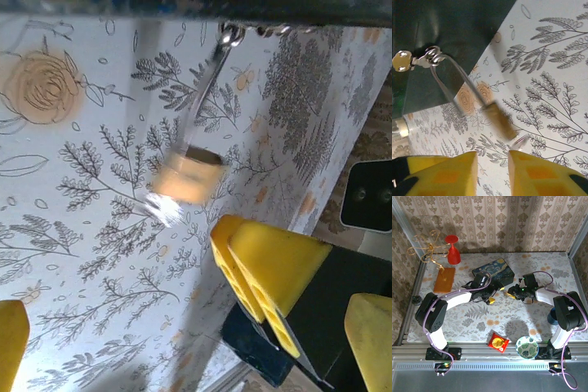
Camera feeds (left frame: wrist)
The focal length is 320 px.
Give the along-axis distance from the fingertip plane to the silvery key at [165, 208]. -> 11.5 cm
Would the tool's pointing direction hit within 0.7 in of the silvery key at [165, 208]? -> no
